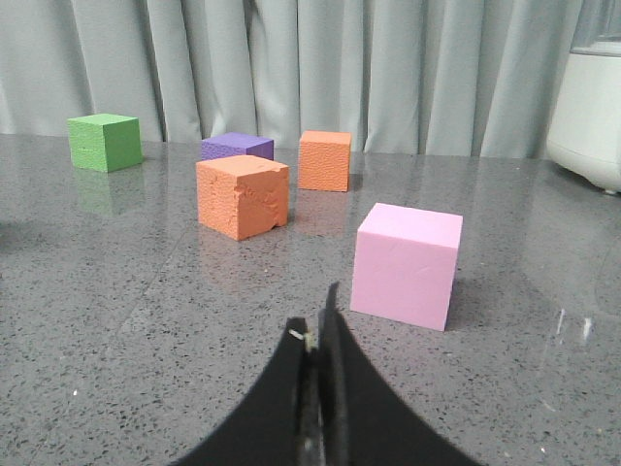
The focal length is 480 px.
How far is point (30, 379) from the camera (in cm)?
25.1
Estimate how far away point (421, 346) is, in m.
0.291
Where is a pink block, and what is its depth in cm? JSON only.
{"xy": [406, 264], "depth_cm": 29.9}
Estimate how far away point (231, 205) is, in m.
0.416
